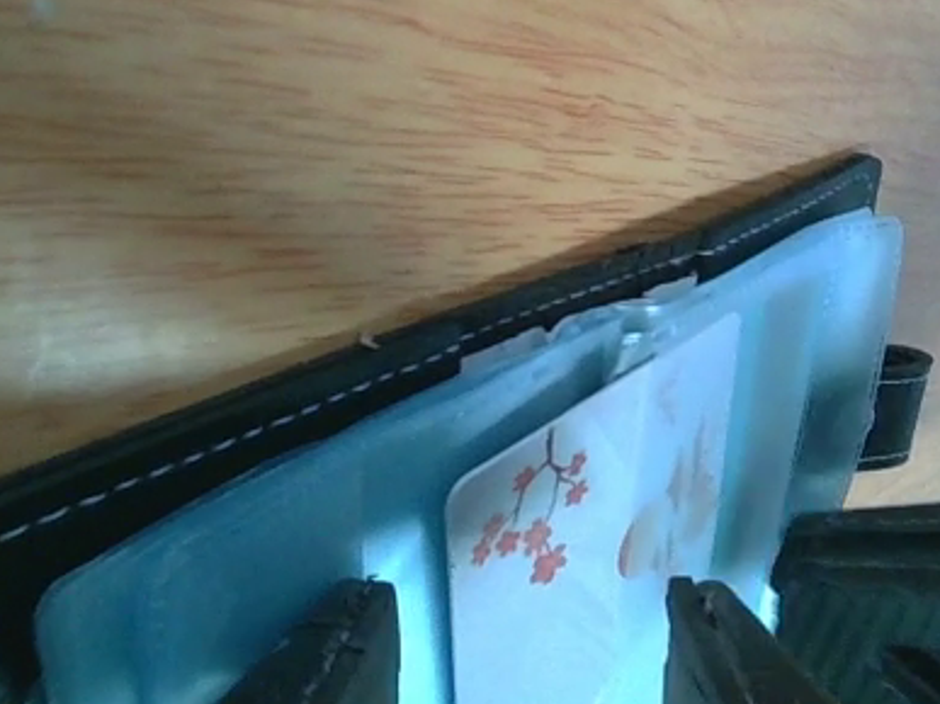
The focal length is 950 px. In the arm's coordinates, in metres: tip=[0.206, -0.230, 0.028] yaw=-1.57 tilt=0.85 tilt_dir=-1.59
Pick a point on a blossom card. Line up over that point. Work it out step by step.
Blossom card: at (593, 544)
Where the gripper would land: (453, 579)
Gap right in the picture ≈ 0.024 m
Gap up in the picture ≈ -0.010 m, ignoring height (the point only appears above the landing spot because of the viewpoint)
Picture right, in the arm's axes = (cos(yaw), sin(yaw)) = (cos(-1.57), sin(-1.57)) = (0.001, -1.000)
Picture up, in the arm's axes = (-sin(yaw), cos(yaw)) = (1.000, 0.001)
Move = gap right · picture right + gap up · picture up = 0.024 · (0.001, -1.000) + (-0.010) · (1.000, 0.001) = (-0.010, -0.024) m
Target = tip + move = (0.206, -0.230) + (-0.010, -0.024) = (0.196, -0.254) m
Distance to move = √((-0.010)² + (-0.024)²) = 0.026 m
Lined up before the move (within 0.02 m)? 0.026 ≥ 0.02, so no
